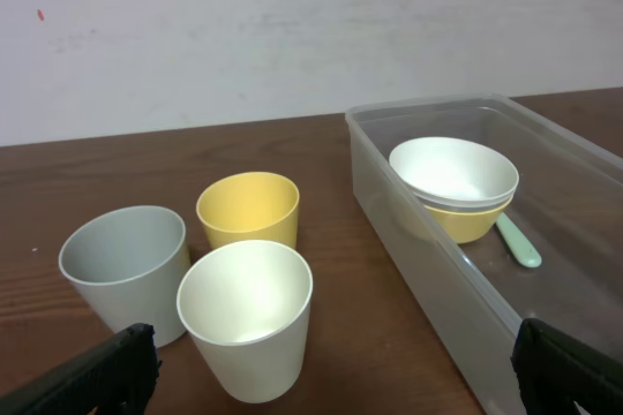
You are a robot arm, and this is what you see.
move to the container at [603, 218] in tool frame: 232 mm to the right / 72 mm down / 206 mm forward
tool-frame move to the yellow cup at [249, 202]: 66 mm to the left / 62 mm down / 215 mm forward
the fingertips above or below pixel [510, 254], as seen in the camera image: below
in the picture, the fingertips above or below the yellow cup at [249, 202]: below
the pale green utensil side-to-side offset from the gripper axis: 178 mm to the right
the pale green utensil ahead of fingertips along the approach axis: 216 mm
